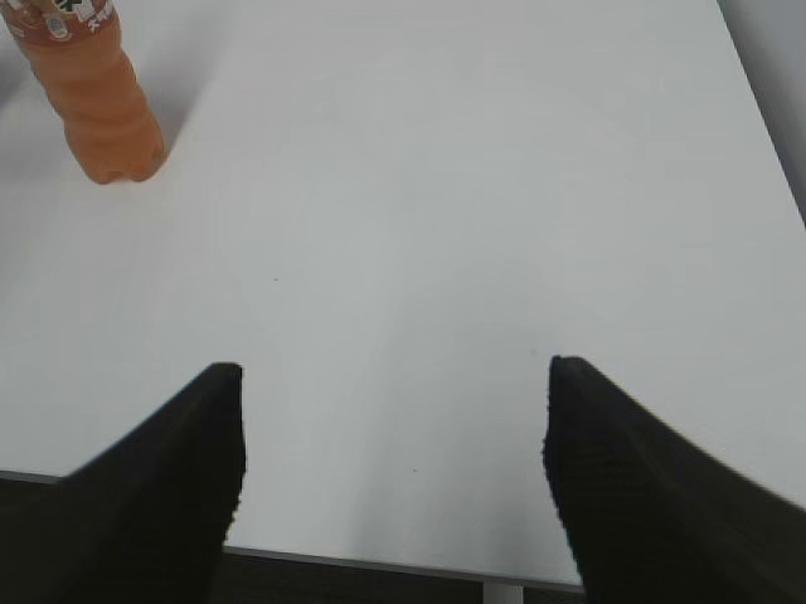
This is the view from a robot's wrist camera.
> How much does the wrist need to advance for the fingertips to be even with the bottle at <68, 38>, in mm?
Approximately 253 millimetres.
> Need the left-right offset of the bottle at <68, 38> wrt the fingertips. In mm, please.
About 168 millimetres to the left.
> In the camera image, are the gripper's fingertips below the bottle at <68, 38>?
Yes.
